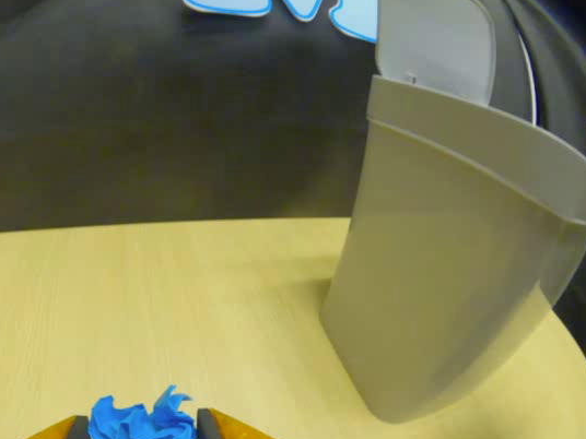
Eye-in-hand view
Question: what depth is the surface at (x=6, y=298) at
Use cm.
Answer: 28.6 centimeters

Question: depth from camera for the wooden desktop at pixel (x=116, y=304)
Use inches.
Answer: 13.2 inches

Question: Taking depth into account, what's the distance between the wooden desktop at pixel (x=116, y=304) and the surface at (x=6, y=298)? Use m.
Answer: 0.140 meters

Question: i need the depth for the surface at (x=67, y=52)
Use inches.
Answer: 12.8 inches

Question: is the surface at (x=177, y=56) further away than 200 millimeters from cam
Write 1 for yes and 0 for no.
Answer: 1

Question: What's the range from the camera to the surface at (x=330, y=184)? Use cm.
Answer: 60.6 centimeters

